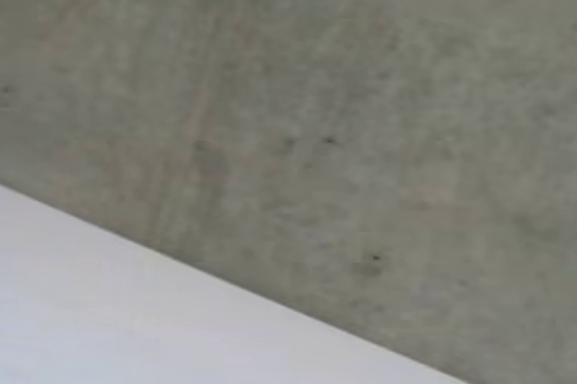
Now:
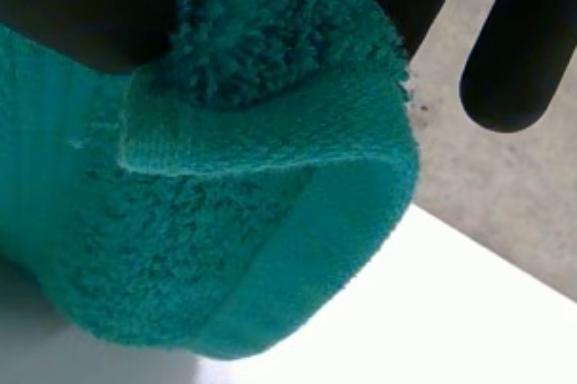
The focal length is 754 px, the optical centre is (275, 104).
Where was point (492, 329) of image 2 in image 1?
out of view
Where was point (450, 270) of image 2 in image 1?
out of view
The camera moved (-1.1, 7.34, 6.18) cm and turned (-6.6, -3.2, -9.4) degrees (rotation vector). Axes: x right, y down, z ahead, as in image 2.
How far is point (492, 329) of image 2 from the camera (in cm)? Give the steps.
In image 1: out of view, so can't triangulate
Estimated depth ≈ 49.0 cm
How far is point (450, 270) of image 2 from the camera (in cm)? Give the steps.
In image 1: out of view, so can't triangulate
Estimated depth ≈ 53.7 cm
